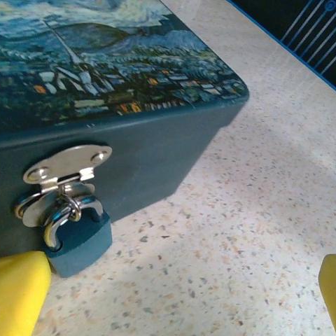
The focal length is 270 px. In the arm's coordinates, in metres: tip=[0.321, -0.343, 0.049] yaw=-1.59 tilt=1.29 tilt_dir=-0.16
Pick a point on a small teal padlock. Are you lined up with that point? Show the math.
Small teal padlock: at (80, 238)
Going straight down, the gripper lands at: (145, 302)
Offset right in the image ≈ -0.035 m
Offset up in the image ≈ 0.008 m
Image right, in the arm's axes = (cos(yaw), sin(yaw)) = (cos(-1.59), sin(-1.59)) = (-0.019, -1.000)
Image up, in the arm's axes = (-sin(yaw), cos(yaw)) = (1.000, -0.019)
Move = offset right × image right + offset up × image up = -0.035 × (-0.019, -1.000) + 0.008 × (1.000, -0.019) = (0.009, 0.035) m
Target = tip + move = (0.321, -0.343) + (0.009, 0.035) = (0.330, -0.308) m
Length of the move = √(0.009² + 0.035²) = 0.036 m
Lined up (within 0.02 m)? 0.036 ≥ 0.02, so no
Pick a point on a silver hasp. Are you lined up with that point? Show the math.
Silver hasp: at (68, 164)
Going straight down, the gripper lands at: (145, 302)
Offset right in the image ≈ -0.044 m
Offset up in the image ≈ 0.008 m
Image right, in the arm's axes = (cos(yaw), sin(yaw)) = (cos(-1.59), sin(-1.59)) = (-0.019, -1.000)
Image up, in the arm's axes = (-sin(yaw), cos(yaw)) = (1.000, -0.019)
Move = offset right × image right + offset up × image up = -0.044 × (-0.019, -1.000) + 0.008 × (1.000, -0.019) = (0.009, 0.044) m
Target = tip + move = (0.321, -0.343) + (0.009, 0.044) = (0.330, -0.299) m
Length of the move = √(0.009² + 0.044²) = 0.045 m
Lined up (within 0.02 m)? 0.045 ≥ 0.02, so no
